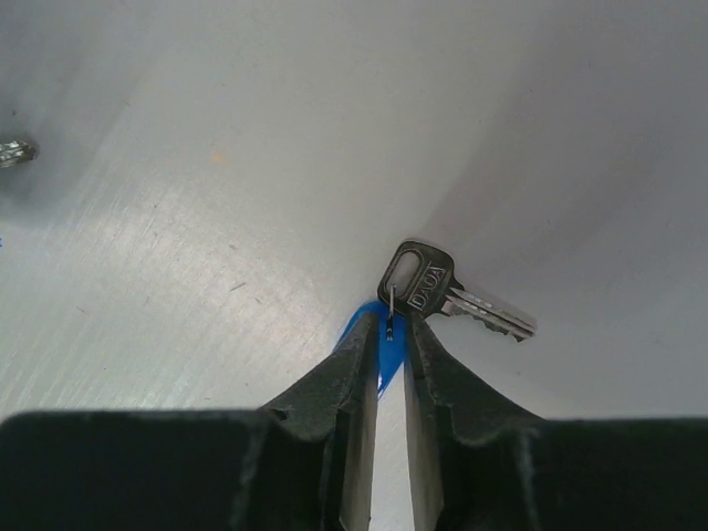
Give me the range from the camera to the spot at pixel (13,22).
~0.145 meters
nearer the camera? the spot at pixel (199,291) or the spot at pixel (430,55)
the spot at pixel (430,55)
How far back from the lens is the spot at pixel (660,259)?
~0.142 meters
does the spot at pixel (401,260) sit further than 0.069 meters away from the lens
yes
